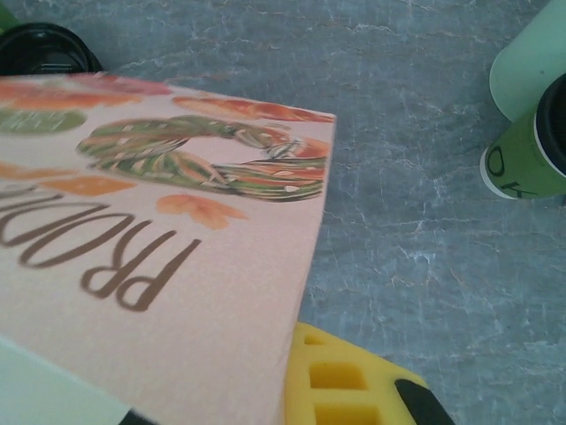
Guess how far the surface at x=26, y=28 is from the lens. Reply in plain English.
The surface at x=26, y=28 appears at a camera distance of 316 millimeters.

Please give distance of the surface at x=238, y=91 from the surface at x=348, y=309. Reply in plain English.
distance from the surface at x=238, y=91 to the surface at x=348, y=309 is roughly 241 millimeters

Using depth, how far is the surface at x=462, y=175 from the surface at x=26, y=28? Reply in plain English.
A string stretched from the surface at x=462, y=175 to the surface at x=26, y=28 would measure 432 millimeters.

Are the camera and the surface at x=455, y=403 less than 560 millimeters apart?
Yes

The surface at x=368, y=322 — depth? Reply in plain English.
The camera depth at the surface at x=368, y=322 is 314 millimeters.

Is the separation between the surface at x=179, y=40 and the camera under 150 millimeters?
No

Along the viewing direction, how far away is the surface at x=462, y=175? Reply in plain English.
Judging by eye, the surface at x=462, y=175 is 336 millimeters from the camera.

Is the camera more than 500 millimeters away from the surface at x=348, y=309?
No

